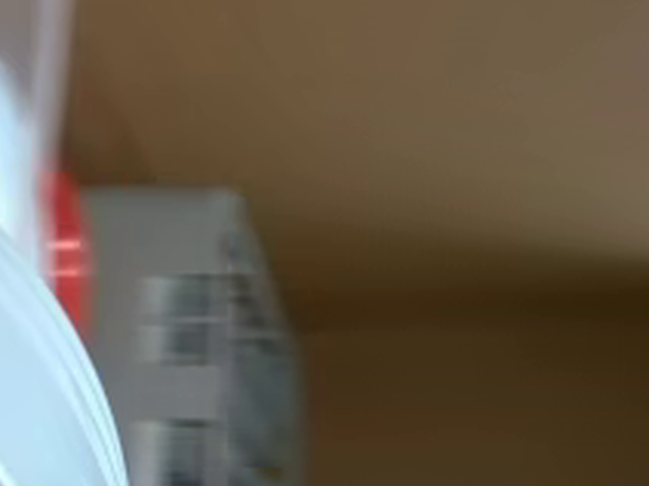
- Say the depth of the spot at (13, 50).
- 0.302 meters
- Given 0.49 meters, is the spot at (493, 29) nearer the camera than that? (yes/no)
- No
- For this photo, is the spot at (302, 112) or the spot at (379, 419) closer to the camera?
- The spot at (302, 112)
- how much farther is the spot at (432, 330) compared to the spot at (75, 143)
- 0.560 meters
- For this image, is the spot at (306, 96) less than 2 meters away from the camera? (yes/no)
- Yes
